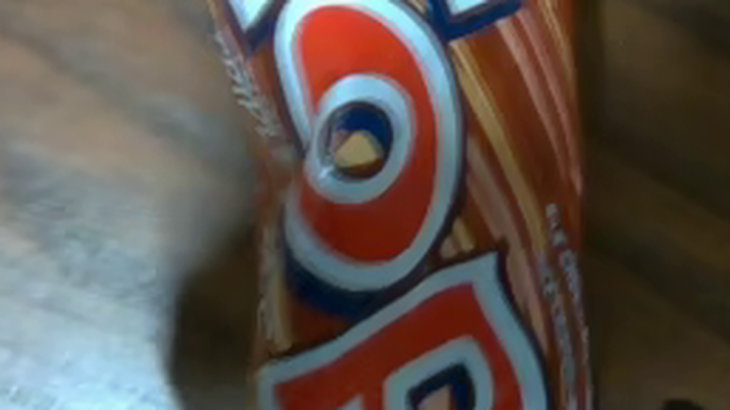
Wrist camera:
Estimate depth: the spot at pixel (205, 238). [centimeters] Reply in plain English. Looking through the camera, the spot at pixel (205, 238) is about 11.9 cm away.
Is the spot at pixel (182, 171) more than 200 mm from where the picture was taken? No
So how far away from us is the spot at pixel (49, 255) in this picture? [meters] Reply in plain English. In camera coordinates, the spot at pixel (49, 255) has a depth of 0.120 m.
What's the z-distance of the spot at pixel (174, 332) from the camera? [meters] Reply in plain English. The camera is separated from the spot at pixel (174, 332) by 0.120 m.
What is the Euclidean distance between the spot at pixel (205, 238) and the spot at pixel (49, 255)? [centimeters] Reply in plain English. Measured point to point, the spot at pixel (205, 238) and the spot at pixel (49, 255) are 2.1 cm apart.
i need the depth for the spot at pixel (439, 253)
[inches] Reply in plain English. The range from the camera to the spot at pixel (439, 253) is 3.8 in.
